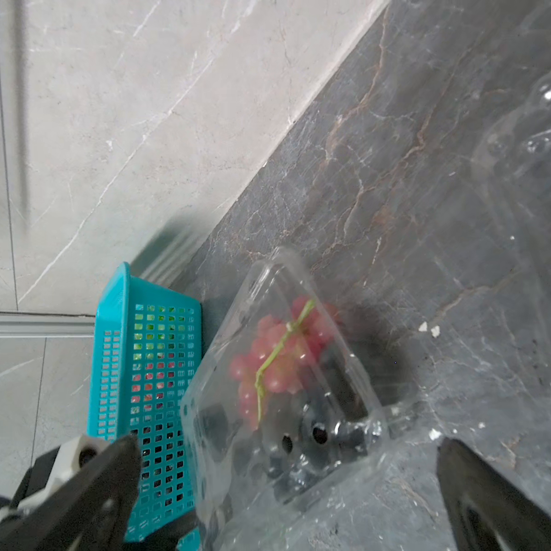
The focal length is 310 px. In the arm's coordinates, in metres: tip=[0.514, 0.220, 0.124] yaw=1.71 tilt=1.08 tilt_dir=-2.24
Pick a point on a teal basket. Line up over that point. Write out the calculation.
Teal basket: pixel (148, 322)
Spot straight below the gripper: (459, 414)
Gap right in the picture ≈ -0.310 m
Gap up in the picture ≈ 0.059 m
Picture right, in the arm's axes = (cos(yaw), sin(yaw)) = (cos(1.71), sin(1.71)) = (-0.139, 0.990)
Picture up, in the arm's axes = (-sin(yaw), cos(yaw)) = (-0.990, -0.139)
Move = gap right * picture right + gap up * picture up = -0.310 * (-0.139, 0.990) + 0.059 * (-0.990, -0.139) = (-0.015, -0.315) m
Goal = tip + move = (0.514, 0.220) + (-0.015, -0.315) = (0.499, -0.095) m
Length of the move = sqrt((-0.015)^2 + (-0.315)^2) = 0.315 m
Lined up before the move (within 0.02 m)? 0.315 >= 0.02, so no
